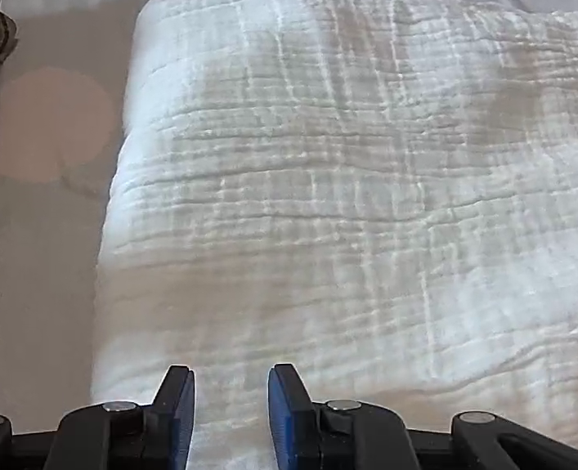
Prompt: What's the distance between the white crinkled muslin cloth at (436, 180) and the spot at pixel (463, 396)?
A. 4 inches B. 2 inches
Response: A.

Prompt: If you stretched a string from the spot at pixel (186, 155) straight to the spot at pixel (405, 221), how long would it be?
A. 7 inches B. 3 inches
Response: B.

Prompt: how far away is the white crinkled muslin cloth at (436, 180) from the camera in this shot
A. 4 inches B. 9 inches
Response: B.

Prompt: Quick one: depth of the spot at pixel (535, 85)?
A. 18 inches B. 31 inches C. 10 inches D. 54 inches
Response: C.

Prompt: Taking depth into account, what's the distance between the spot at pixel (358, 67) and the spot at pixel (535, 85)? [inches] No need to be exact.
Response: 3 inches

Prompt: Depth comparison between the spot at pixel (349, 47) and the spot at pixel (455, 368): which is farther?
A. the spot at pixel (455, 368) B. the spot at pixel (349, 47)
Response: B.

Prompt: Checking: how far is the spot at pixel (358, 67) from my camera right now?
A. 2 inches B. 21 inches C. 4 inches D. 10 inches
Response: D.

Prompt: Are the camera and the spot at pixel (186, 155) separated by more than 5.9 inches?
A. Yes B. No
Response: A.

